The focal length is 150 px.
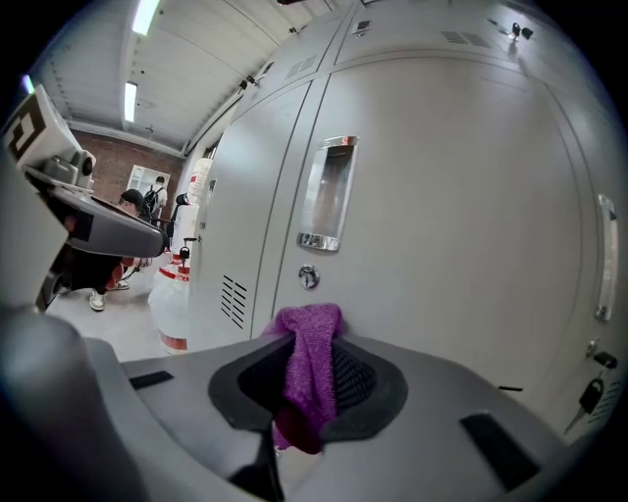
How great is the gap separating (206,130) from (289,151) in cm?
377.6

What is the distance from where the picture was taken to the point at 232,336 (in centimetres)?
18.8

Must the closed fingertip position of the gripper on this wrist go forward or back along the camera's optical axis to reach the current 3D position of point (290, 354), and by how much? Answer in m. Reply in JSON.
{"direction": "back", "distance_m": 0.022}

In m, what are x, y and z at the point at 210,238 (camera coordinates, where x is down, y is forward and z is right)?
(-0.027, 0.241, -0.190)

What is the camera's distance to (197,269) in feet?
0.90

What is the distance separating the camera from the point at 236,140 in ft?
0.76

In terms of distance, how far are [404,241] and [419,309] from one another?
0.04 meters

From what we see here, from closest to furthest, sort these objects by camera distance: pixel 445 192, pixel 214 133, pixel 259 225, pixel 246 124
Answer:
pixel 445 192
pixel 259 225
pixel 246 124
pixel 214 133

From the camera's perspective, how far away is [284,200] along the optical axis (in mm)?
145

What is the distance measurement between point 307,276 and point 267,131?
215mm

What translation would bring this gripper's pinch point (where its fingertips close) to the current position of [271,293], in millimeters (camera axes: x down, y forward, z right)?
(-11, 40, -36)

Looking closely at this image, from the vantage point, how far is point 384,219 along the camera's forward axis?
95mm

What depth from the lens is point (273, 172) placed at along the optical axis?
15.9 cm

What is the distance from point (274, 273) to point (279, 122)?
20.6 centimetres

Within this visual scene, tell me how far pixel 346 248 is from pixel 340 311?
0.05 meters

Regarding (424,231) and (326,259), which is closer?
(424,231)

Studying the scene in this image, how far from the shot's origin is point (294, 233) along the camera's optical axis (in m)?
0.14

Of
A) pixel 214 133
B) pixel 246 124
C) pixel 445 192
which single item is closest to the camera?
pixel 445 192

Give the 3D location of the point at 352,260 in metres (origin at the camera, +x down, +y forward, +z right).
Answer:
(0.005, 0.105, 0.028)

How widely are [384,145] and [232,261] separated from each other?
8.53 inches

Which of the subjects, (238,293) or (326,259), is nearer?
(326,259)

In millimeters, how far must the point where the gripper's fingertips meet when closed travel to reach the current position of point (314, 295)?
23

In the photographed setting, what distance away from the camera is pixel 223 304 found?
20.3 centimetres

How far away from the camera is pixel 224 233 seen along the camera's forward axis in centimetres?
21.0

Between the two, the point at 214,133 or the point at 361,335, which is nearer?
the point at 361,335

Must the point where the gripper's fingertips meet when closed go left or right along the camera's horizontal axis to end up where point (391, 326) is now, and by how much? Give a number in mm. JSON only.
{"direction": "right", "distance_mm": 59}

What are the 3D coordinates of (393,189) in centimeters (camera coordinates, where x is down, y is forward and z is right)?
(-4.4, 9.2, 5.6)
